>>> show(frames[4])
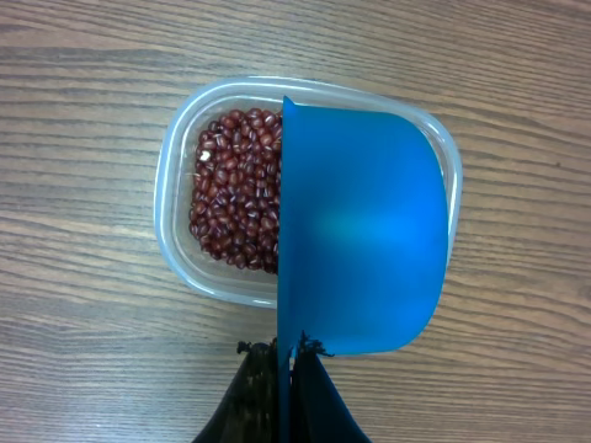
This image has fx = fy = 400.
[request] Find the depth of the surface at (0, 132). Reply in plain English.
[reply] The camera is 0.251 m from the surface at (0, 132).
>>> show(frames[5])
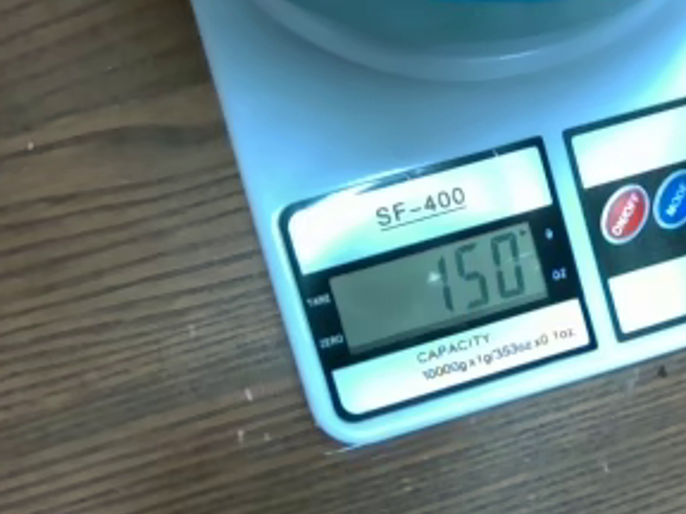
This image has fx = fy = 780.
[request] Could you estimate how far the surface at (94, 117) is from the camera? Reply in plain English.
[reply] Depth: 0.221 m.
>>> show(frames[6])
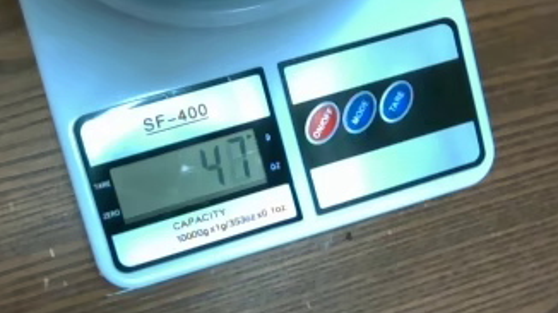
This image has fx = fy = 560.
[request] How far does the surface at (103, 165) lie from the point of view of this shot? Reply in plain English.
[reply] Roughly 0.184 m from the viewpoint.
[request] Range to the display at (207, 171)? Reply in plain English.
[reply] Roughly 0.193 m.
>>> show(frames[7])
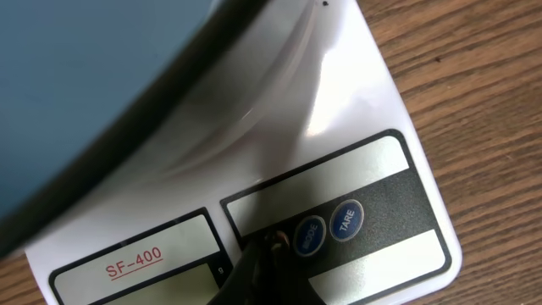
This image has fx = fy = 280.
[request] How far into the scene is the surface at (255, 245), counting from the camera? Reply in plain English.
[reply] It's about 0.085 m away.
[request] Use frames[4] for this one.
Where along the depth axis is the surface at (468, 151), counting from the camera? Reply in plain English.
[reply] It's about 0.293 m away.
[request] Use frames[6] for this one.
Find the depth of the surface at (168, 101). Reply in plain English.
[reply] It's 0.189 m away.
